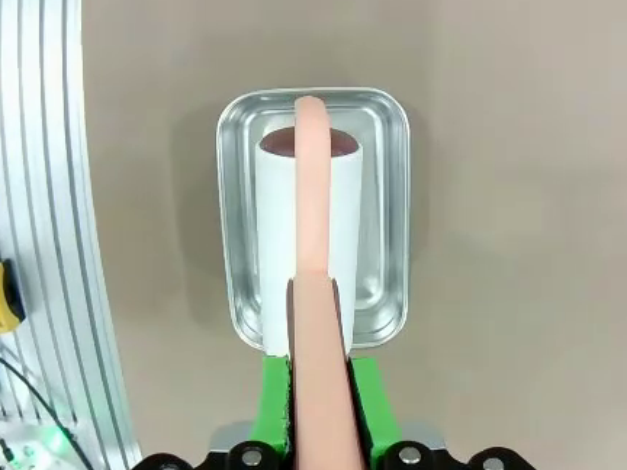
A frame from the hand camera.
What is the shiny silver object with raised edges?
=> It is a metal tray.
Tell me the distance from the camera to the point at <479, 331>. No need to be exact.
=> 44 cm.
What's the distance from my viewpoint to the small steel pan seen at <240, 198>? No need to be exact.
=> 36 cm.
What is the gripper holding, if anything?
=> A lint roller's handle
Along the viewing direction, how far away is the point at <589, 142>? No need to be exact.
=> 40 cm.
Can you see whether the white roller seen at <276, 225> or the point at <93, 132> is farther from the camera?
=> The point at <93, 132>.
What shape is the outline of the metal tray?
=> Rectangle with rounded corners
